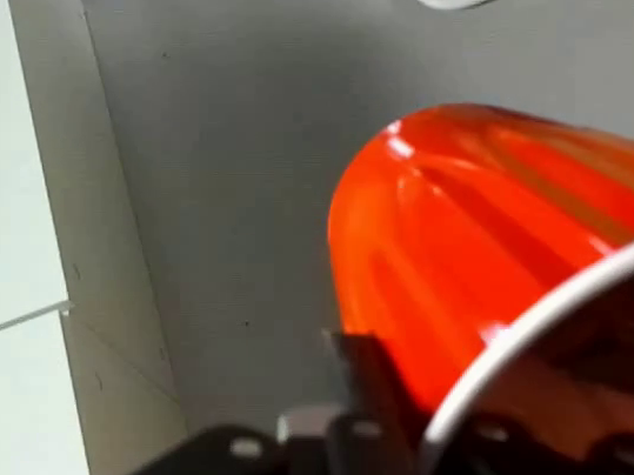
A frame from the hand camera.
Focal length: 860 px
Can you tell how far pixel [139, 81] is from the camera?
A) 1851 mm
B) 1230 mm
B
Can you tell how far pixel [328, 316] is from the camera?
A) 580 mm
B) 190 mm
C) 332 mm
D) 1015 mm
D
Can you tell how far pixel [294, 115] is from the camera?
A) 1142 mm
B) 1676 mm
A
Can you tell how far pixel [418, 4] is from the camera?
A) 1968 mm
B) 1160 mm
B
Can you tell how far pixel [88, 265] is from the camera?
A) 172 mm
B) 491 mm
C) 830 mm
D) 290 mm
C
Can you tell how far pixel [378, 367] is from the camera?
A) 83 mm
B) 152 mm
B
